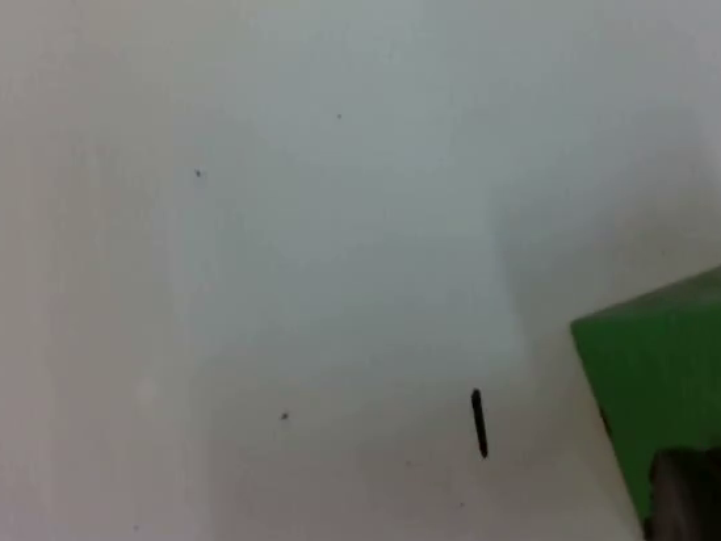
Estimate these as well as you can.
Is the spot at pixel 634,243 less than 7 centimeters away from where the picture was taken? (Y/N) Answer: N.
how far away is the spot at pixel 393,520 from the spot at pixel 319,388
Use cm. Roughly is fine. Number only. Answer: 3
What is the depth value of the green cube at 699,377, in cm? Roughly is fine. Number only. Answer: 12
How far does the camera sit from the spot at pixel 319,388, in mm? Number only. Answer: 145
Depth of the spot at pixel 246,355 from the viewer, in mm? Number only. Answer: 143
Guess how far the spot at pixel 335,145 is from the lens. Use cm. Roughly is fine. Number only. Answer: 15
